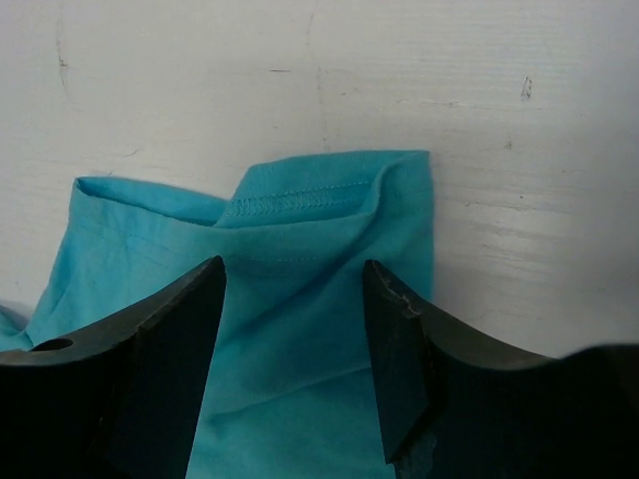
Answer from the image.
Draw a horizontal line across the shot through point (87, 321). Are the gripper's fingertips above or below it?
Above.
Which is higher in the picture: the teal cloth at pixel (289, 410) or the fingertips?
The fingertips.
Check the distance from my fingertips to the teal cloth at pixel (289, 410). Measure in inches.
2.2 in.
